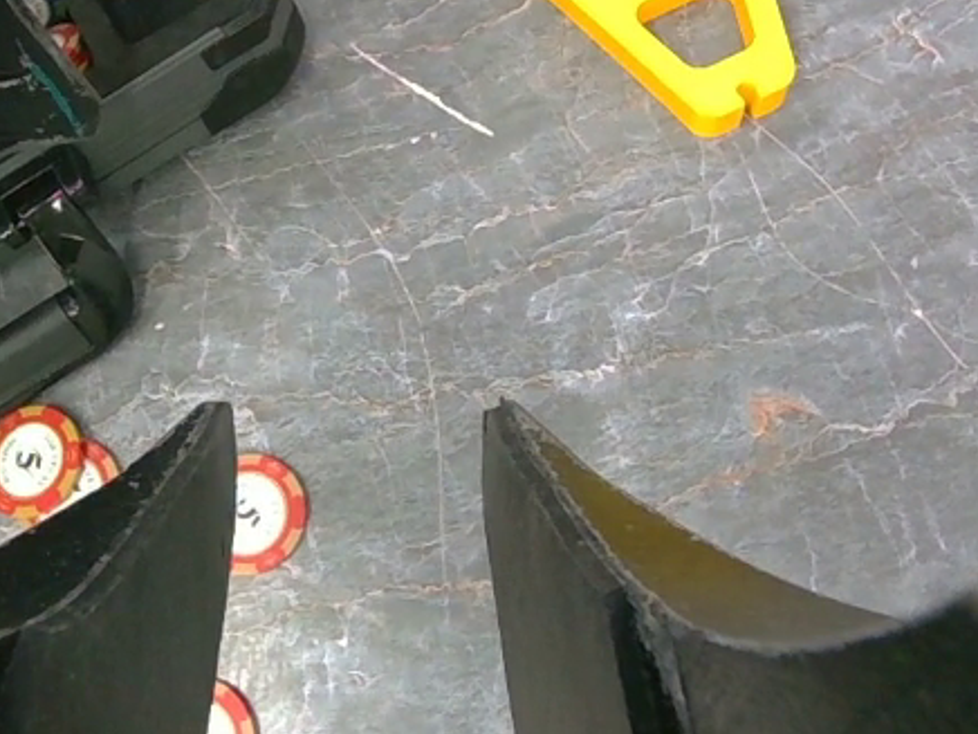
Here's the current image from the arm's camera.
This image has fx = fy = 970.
### How should I move, left or right, to get my gripper in line with the red-white poker chip at <270, 492>?
Left, judging by the image.

### What depth would a depth sensor at the camera report for the handle?
33.7 cm.

### How far must I push the gripper forward so the fingertips line up with the red-white poker chip at <270, 492>?
Something like 7.5 cm.

### How far left/right must the TCP travel to sit in line with the handle?
It's 11.0 cm left.

